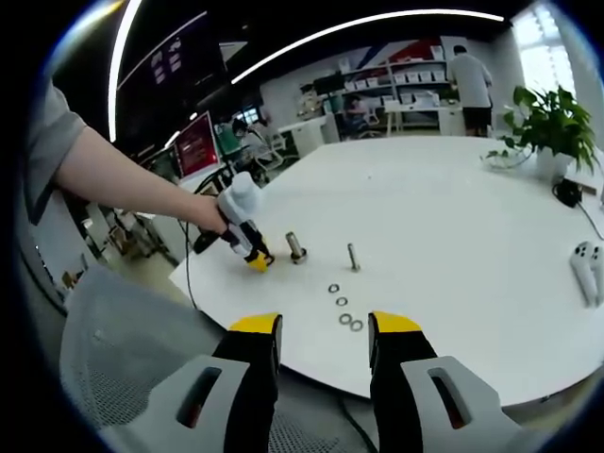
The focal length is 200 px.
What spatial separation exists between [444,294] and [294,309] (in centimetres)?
24.0

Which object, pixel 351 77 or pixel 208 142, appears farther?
pixel 351 77

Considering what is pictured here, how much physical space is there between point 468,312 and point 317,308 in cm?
23.4

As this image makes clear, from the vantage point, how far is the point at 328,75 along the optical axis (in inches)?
166.64

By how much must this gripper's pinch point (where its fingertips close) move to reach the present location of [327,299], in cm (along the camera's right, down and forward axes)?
(0.6, 6.3, 18.2)

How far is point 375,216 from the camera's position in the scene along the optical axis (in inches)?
17.94

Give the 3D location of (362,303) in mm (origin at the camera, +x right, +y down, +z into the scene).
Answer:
(70, 117, 284)

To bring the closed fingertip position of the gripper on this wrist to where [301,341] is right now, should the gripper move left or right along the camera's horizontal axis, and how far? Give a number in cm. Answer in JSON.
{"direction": "left", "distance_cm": 3.4}

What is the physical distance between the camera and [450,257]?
0.956ft

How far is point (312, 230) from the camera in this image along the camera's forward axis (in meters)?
0.482

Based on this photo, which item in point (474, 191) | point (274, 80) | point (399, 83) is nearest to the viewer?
point (474, 191)

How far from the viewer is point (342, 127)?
12.899 ft

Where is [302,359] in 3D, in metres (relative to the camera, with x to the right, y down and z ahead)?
(-0.020, 0.183, 0.233)

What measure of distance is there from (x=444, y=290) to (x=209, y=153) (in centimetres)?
85.9

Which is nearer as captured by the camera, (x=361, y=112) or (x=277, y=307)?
(x=277, y=307)

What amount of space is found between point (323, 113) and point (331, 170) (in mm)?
4134

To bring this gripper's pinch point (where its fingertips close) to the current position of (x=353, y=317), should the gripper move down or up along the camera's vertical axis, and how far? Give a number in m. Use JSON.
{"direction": "down", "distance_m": 0.078}

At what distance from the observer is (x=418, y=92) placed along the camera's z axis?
3.508 metres

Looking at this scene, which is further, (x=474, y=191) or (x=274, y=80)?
(x=274, y=80)

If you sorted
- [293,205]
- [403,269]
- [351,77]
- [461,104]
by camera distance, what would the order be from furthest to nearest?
[351,77] → [461,104] → [293,205] → [403,269]

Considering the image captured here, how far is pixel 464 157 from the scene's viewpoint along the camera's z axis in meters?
0.596

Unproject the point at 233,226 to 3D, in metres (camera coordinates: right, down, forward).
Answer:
(-0.147, 0.001, 0.331)

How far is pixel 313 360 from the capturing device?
228 mm

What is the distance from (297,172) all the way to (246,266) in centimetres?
58.6

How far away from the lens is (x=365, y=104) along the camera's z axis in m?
3.893

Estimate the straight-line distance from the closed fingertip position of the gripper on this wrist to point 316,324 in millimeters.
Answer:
175

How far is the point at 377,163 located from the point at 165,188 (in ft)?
2.285
